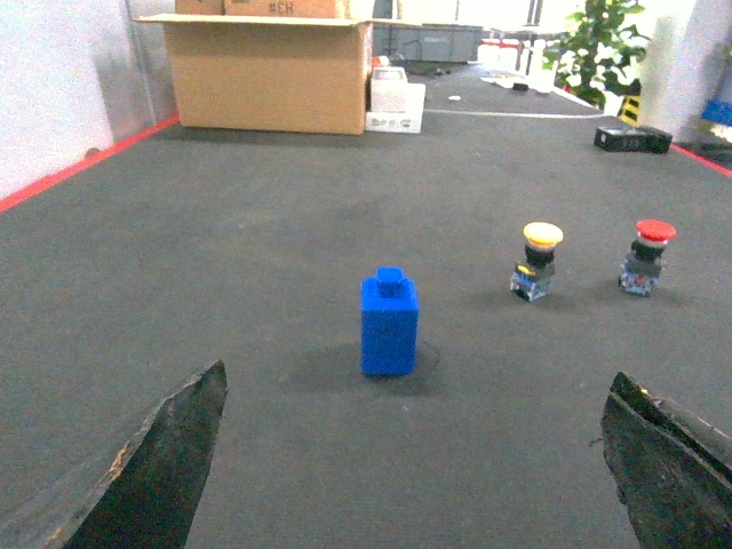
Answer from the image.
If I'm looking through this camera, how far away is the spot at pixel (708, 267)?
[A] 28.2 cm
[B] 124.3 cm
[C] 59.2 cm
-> C
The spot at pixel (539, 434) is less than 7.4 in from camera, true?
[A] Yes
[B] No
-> B
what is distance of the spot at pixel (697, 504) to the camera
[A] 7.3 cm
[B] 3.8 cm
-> A
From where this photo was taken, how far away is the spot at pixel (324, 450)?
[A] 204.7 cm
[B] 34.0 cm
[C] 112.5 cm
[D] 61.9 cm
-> B
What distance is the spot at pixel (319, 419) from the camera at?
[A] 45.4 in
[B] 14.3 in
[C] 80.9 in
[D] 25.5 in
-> B
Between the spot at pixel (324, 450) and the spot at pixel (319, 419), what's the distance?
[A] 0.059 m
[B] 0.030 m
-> B
